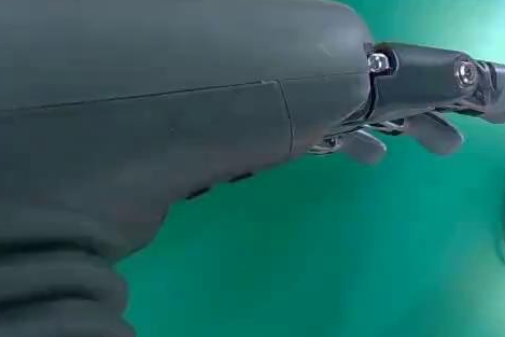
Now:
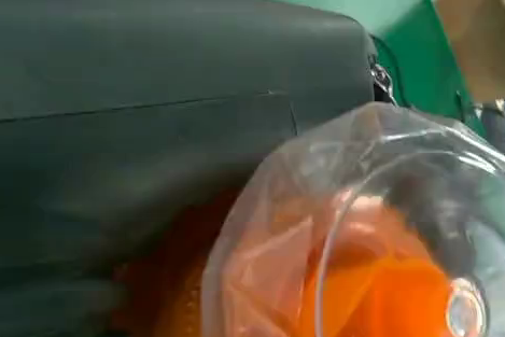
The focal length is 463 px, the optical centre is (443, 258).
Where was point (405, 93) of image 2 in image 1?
out of view
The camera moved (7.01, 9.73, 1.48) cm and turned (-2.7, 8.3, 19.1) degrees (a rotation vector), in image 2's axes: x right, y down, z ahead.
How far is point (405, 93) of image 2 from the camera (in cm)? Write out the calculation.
In image 1: out of view, so can't triangulate
Estimated depth ≈ 69.1 cm
